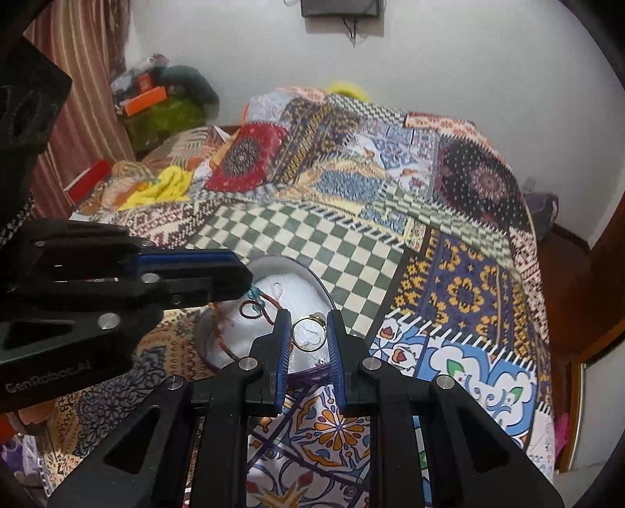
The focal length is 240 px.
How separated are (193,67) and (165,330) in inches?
73.38

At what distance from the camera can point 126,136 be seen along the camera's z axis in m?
1.250

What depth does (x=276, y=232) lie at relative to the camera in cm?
23.7

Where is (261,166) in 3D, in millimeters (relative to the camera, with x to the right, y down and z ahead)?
(-96, -205, 505)

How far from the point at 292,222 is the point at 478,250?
8.47 inches

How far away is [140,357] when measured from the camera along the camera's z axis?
153mm

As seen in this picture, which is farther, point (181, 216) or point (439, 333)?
point (181, 216)

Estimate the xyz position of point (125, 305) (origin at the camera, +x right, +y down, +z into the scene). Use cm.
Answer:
(-5.9, 1.6, 6.3)

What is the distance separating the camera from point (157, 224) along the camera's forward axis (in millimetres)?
269

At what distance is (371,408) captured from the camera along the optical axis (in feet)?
0.211

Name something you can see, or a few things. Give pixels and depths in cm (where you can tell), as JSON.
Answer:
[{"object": "yellow cloth", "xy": [164, 188], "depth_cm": 52.2}, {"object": "gold ring", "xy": [309, 332]}]

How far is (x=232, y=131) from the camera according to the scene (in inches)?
33.45

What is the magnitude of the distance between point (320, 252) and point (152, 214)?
9.34 inches

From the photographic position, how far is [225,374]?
0.232 feet

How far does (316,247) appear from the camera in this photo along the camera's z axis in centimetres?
22.7

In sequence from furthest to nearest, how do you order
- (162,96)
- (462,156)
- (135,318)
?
1. (162,96)
2. (462,156)
3. (135,318)

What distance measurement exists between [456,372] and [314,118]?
572 mm

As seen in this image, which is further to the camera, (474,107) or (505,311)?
(474,107)
